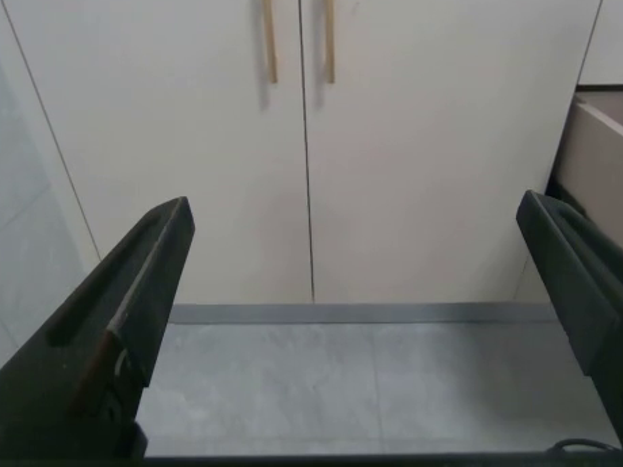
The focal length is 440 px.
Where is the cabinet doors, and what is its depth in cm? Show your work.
Position in the image: (298, 129)
Edges: (58, 145), (305, 135)
Size in the image = sqrt((305 - 58)^2 + (145 - 135)^2) = 247 px
Physical size ≈ 38.6 cm
Depth = focal length * physical size / size in the image = 440 * 38.6 / 247 = 68.8 cm
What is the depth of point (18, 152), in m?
0.64
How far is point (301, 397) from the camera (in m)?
0.83
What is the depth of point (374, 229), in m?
0.79
